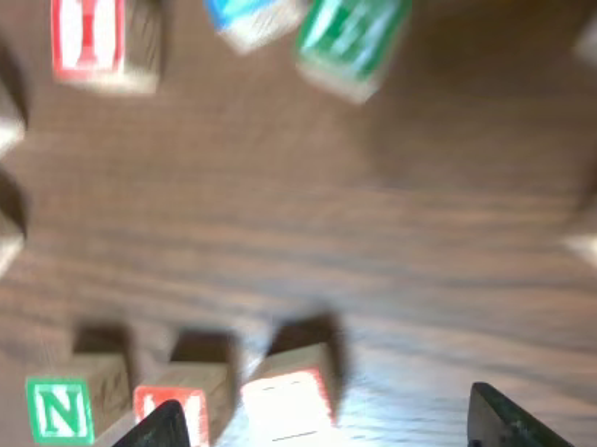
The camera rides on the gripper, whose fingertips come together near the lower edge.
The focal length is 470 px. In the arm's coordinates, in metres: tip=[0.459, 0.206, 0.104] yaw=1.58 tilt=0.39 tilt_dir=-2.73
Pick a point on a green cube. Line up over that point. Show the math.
Green cube: pixel (353, 28)
Spot straight below the gripper: (355, 320)
Offset right in the picture ≈ 0.000 m
Offset up in the picture ≈ 0.110 m
Picture right, in the arm's axes = (cos(yaw), sin(yaw)) = (cos(1.58), sin(1.58)) = (-0.009, 1.000)
Picture up, in the arm's axes = (-sin(yaw), cos(yaw)) = (-1.000, -0.009)
Move = offset right * picture right + offset up * picture up = 0.000 * (-0.009, 1.000) + 0.110 * (-1.000, -0.009) = (-0.110, -0.001) m
Target = tip + move = (0.459, 0.206) + (-0.110, -0.001) = (0.349, 0.205) m
Distance to move = sqrt((-0.110)^2 + (-0.001)^2) = 0.110 m
Already lined up (within 0.02 m)? 0.110 >= 0.02, so no
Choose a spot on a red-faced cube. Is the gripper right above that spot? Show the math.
Red-faced cube: pixel (107, 29)
Spot straight below the gripper: (355, 320)
Offset right in the picture ≈ -0.092 m
Offset up in the picture ≈ 0.115 m
Picture right, in the arm's axes = (cos(yaw), sin(yaw)) = (cos(1.58), sin(1.58)) = (-0.009, 1.000)
Picture up, in the arm's axes = (-sin(yaw), cos(yaw)) = (-1.000, -0.009)
Move = offset right * picture right + offset up * picture up = -0.092 * (-0.009, 1.000) + 0.115 * (-1.000, -0.009) = (-0.114, -0.093) m
Target = tip + move = (0.459, 0.206) + (-0.114, -0.093) = (0.345, 0.113) m
Distance to move = sqrt((-0.114)^2 + (-0.093)^2) = 0.147 m
Lined up (within 0.02 m)? 0.147 >= 0.02, so no
